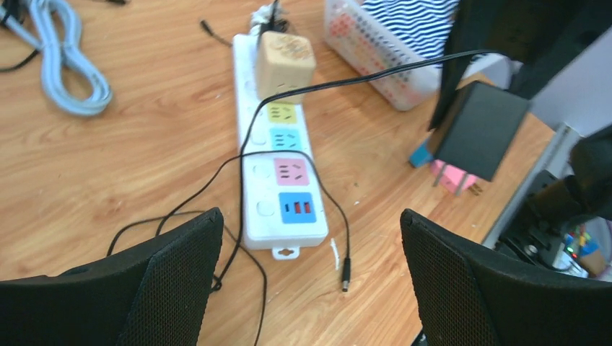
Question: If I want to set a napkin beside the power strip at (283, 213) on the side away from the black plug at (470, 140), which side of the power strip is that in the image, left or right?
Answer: Left.

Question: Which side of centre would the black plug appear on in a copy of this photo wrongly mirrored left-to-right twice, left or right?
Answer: Right.

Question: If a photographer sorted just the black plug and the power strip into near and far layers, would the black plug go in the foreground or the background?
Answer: The foreground.

